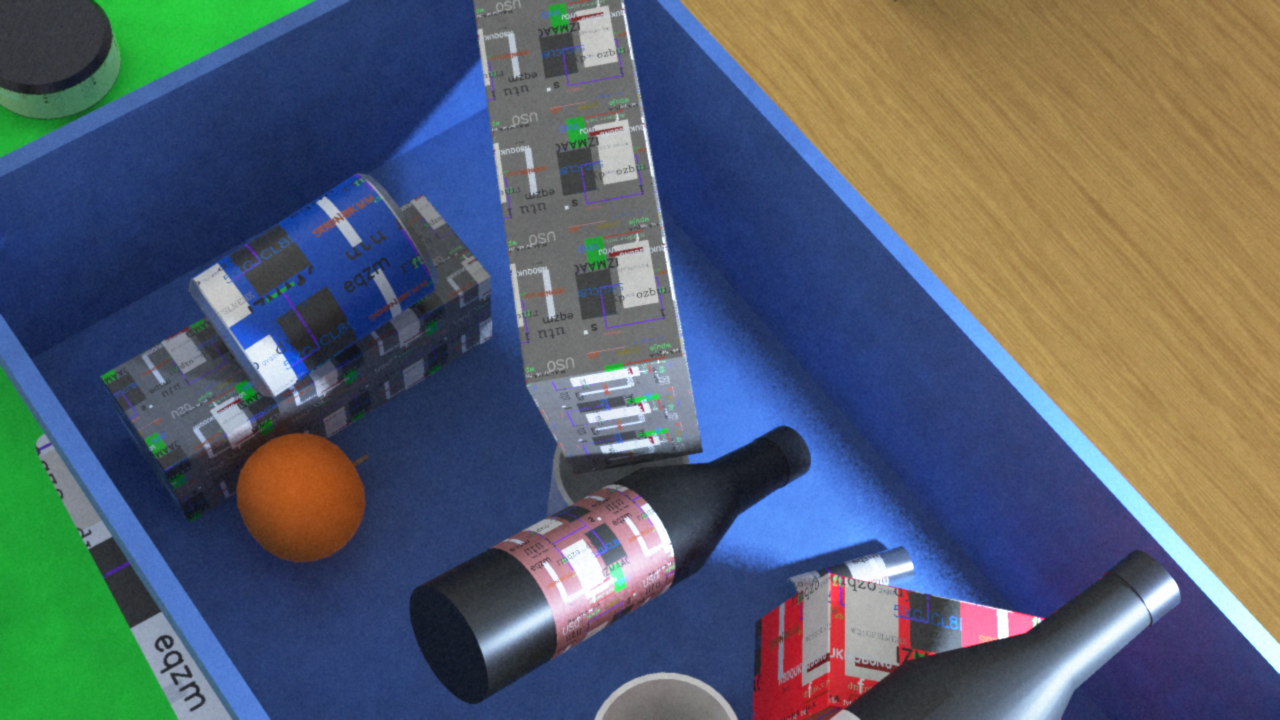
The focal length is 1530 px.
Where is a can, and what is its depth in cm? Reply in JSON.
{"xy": [315, 283], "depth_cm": 77.0}
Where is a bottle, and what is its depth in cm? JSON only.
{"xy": [589, 564], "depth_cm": 71.6}
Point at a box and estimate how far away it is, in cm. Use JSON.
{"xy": [585, 232], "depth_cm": 68.2}
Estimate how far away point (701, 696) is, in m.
0.709
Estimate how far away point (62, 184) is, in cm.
79.3
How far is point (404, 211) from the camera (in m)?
0.883
